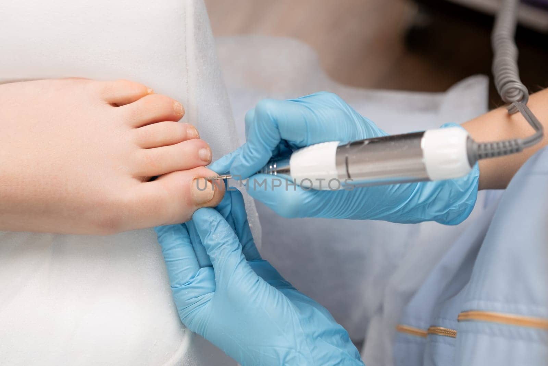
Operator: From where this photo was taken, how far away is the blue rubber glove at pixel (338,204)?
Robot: Close to 40.4 cm.
